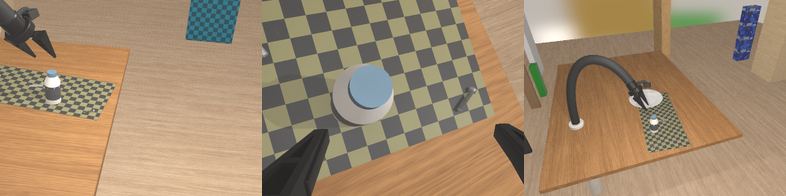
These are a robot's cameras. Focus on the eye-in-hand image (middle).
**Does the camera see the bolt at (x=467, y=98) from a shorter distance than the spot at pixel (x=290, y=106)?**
No.

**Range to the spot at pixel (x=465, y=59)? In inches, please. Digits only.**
12.6

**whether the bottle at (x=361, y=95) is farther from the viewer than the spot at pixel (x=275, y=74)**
No.

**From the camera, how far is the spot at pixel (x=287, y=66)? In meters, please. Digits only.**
0.262

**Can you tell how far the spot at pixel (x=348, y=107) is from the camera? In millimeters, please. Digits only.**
190

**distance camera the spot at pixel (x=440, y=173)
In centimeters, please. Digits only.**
29.1

